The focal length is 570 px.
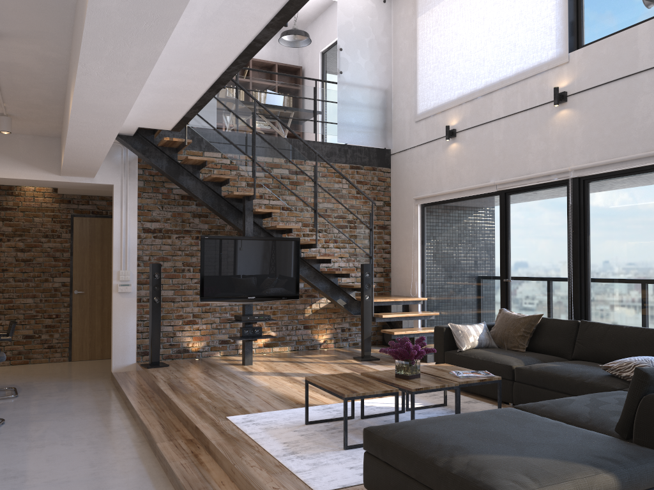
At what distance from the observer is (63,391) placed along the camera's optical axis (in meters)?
6.21

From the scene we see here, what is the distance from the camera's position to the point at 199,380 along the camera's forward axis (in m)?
5.79

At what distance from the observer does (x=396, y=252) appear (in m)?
8.43

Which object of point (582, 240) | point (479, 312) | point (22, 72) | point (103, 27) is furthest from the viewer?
point (479, 312)

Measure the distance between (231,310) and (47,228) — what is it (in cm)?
301

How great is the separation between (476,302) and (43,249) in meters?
6.00

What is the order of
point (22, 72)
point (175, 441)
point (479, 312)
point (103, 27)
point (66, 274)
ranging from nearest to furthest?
point (103, 27), point (175, 441), point (22, 72), point (479, 312), point (66, 274)

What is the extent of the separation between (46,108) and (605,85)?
526 centimetres

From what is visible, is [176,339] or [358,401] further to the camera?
[176,339]

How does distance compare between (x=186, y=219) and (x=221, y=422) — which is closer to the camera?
(x=221, y=422)

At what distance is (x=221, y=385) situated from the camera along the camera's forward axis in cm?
554

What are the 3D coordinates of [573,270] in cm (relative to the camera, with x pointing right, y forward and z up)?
(245, 562, -17)

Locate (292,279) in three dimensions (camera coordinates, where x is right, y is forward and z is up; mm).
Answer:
(-411, 6805, -306)

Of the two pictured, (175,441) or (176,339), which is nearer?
(175,441)

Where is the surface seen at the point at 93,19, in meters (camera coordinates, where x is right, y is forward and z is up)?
(-1.00, 2.42, 1.00)

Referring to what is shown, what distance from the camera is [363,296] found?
7094mm

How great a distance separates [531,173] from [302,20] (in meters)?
6.79

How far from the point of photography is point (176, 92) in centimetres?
487

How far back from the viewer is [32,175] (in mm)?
6440

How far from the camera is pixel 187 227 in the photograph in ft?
23.6

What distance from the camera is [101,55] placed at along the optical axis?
2837 millimetres

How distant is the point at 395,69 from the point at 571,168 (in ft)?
12.3

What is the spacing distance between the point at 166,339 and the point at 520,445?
17.7ft
